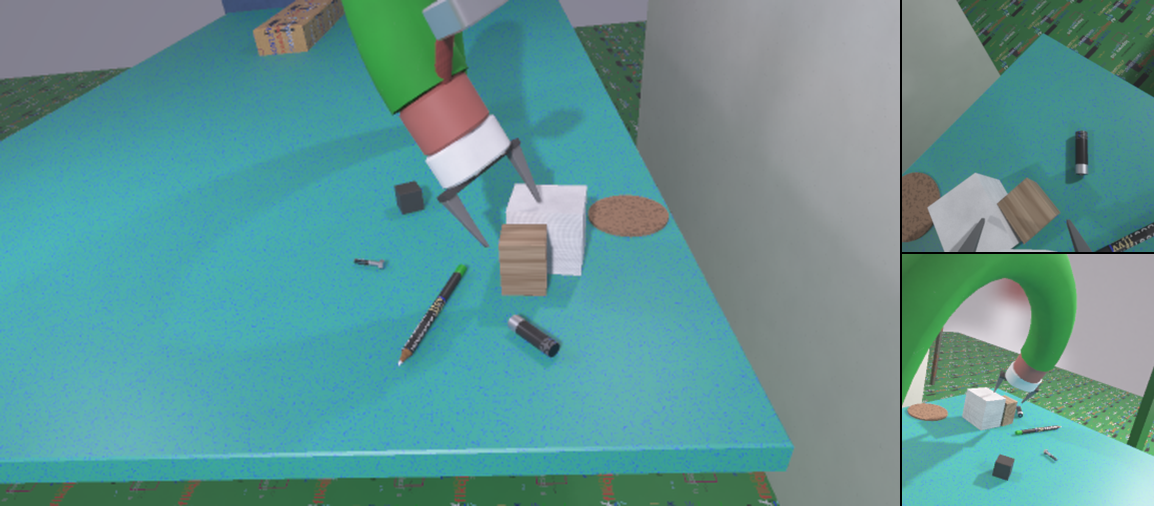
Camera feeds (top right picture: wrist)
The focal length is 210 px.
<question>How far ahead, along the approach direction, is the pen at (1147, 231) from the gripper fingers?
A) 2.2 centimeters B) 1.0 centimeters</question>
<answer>A</answer>
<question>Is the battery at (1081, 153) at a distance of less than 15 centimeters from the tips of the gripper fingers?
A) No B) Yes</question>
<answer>B</answer>
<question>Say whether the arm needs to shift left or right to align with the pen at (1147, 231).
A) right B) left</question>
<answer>A</answer>
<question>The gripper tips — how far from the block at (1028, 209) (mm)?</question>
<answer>12 millimeters</answer>
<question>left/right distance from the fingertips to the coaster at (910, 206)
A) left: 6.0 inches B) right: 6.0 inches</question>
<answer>A</answer>
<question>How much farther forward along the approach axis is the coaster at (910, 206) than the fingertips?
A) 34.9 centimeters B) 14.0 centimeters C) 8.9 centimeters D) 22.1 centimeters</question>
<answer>C</answer>
